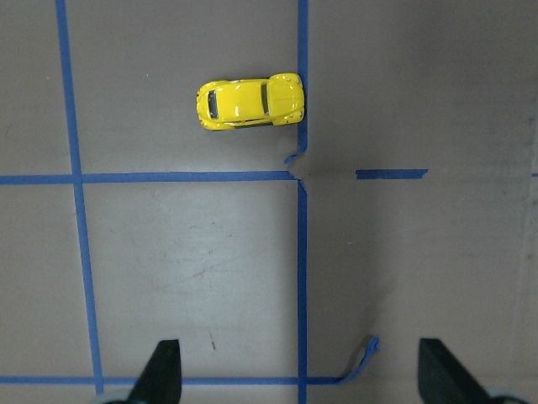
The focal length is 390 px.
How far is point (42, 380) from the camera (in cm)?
46.5
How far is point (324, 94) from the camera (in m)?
0.398
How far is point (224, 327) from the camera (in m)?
0.447
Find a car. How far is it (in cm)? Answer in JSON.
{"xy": [245, 103], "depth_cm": 36.6}
